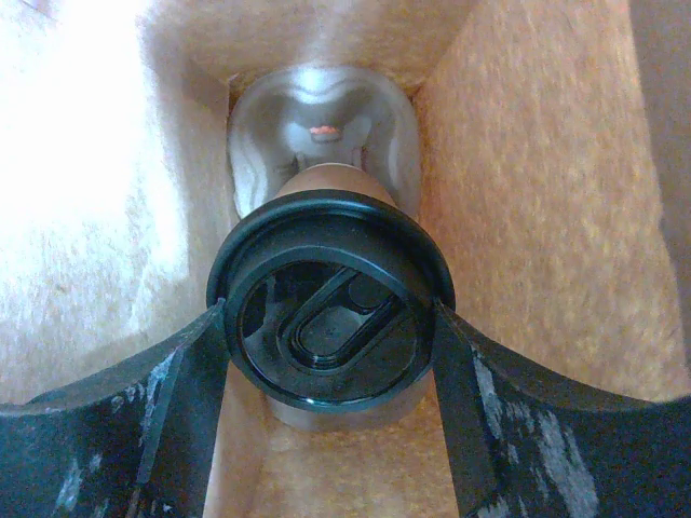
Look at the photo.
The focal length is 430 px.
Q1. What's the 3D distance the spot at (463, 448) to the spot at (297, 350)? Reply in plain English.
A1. The direct distance between the spot at (463, 448) and the spot at (297, 350) works out to 7.7 cm.

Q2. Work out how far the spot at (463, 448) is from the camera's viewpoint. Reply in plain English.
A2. The distance from the camera to the spot at (463, 448) comes out to 3.2 cm.

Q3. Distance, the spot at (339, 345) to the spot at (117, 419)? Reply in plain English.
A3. In the real scene, the spot at (339, 345) and the spot at (117, 419) are separated by 7.4 cm, point to point.

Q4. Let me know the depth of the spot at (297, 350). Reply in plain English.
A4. Seen from the camera, the spot at (297, 350) lies at a depth of 10.5 cm.

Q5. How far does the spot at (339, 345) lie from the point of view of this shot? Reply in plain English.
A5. The distance from the camera to the spot at (339, 345) comes out to 10.5 cm.

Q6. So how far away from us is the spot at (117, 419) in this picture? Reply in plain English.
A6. The z-distance from the camera to the spot at (117, 419) is 3.3 cm.

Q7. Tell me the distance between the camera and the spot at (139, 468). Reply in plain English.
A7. The depth at the spot at (139, 468) is 3.1 cm.

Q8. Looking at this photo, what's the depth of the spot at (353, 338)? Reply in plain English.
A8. The distance between the lens and the spot at (353, 338) is 10.4 cm.

